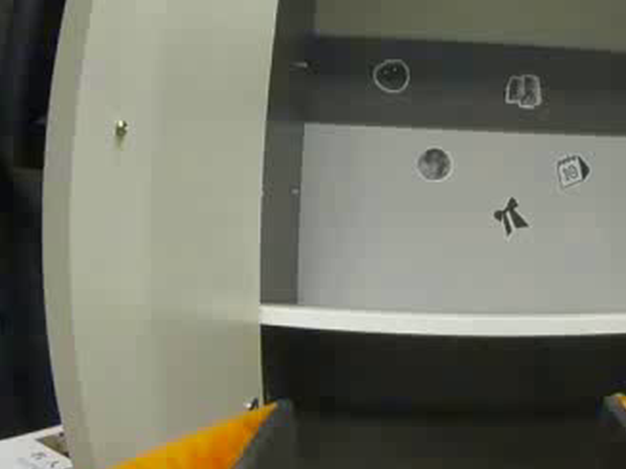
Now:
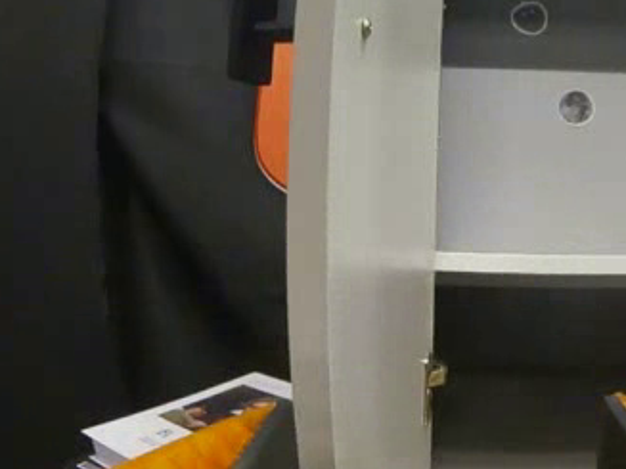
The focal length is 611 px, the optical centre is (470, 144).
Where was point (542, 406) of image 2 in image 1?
[396, 451]
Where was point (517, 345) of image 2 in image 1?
[376, 394]
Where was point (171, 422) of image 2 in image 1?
[46, 446]
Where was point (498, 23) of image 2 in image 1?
[362, 81]
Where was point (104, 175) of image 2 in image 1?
out of view
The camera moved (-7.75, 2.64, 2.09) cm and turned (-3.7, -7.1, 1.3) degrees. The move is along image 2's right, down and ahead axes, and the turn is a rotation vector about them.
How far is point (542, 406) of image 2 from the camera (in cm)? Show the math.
In image 1: (396, 451)
Lens distortion: too large to triangulate
Depth by eye ≈ 52.6 cm
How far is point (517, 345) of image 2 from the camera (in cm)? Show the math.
In image 1: (376, 394)
Lens distortion: too large to triangulate
Depth by eye ≈ 65.8 cm
